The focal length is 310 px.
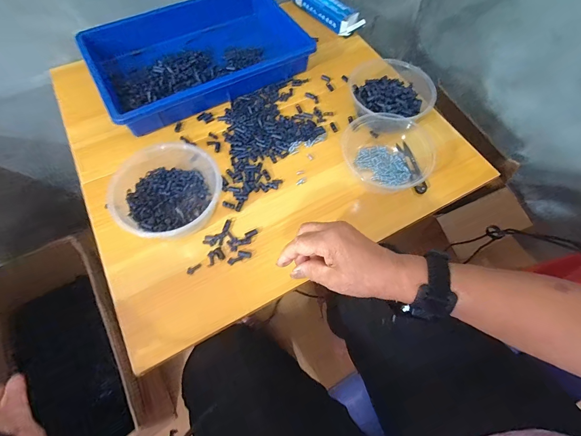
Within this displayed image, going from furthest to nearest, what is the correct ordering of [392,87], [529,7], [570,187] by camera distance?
1. [570,187]
2. [529,7]
3. [392,87]

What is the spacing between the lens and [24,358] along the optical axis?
0.843 m

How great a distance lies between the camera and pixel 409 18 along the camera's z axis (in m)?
0.936

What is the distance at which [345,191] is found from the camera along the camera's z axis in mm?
495

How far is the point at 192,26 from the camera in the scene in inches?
25.78

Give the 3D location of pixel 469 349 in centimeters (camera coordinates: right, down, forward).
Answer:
(22.8, 16.7, 39.9)

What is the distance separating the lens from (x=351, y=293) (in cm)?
32.6

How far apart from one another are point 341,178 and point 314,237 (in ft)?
0.640

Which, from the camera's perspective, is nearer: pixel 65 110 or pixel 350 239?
pixel 350 239

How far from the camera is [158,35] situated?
25.05 inches

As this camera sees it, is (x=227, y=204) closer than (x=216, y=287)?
No

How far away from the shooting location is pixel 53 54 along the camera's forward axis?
2.014 ft

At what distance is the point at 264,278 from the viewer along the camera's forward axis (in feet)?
1.422

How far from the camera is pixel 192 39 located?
663 mm

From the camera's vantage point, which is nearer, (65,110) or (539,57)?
(65,110)

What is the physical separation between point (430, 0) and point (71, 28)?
2.948 feet

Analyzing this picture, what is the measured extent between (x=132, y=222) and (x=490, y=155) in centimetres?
85.1

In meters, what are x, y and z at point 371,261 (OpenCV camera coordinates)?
(0.081, 0.043, 0.314)

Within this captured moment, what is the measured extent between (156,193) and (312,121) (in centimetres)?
28.3

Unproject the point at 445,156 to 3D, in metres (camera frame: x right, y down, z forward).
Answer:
(0.257, -0.101, 0.510)

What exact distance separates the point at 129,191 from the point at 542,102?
975 mm

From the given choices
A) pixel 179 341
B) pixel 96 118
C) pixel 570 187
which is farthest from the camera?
pixel 570 187

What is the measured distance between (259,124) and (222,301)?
0.298m
